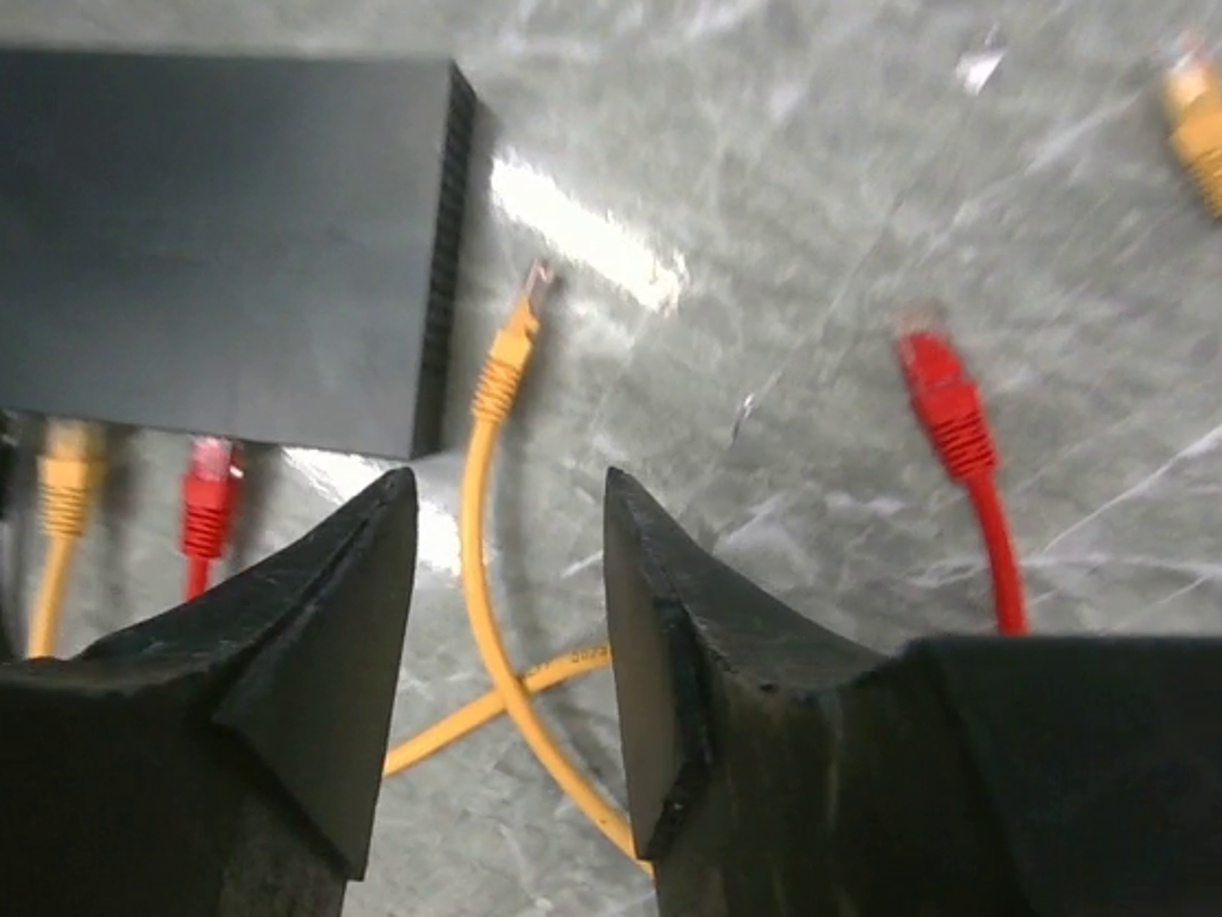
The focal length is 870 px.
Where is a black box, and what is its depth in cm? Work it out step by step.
Pixel: (180, 242)
Endpoints: (156, 427), (196, 56)
Span in pixels = √((196 − 156)² + (427 − 56)²) = 373 px
Real span ≈ 9.6 cm
Distance = focal length × real span ÷ span in pixels = 870 × 9.6 ÷ 373 = 22.4 cm
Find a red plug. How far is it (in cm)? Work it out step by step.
Pixel: (946, 402)
Endpoints: (912, 312), (1024, 603)
Span in pixels = √((1024 − 912)² + (603 − 312)²) = 312 px
Real span ≈ 7.3 cm
Distance = focal length × real span ÷ span in pixels = 870 × 7.3 ÷ 312 = 20.4 cm
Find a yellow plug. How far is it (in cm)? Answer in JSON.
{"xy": [1190, 73], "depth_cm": 20.2}
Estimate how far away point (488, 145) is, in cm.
23.4
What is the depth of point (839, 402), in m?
0.22
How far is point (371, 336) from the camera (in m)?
0.21
